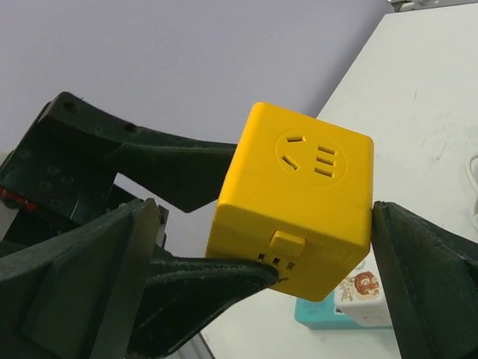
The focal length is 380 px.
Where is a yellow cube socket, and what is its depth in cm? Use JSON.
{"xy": [291, 224], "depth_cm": 13.6}
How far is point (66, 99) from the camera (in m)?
0.199
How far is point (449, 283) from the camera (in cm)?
8.9
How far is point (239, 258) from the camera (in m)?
0.159
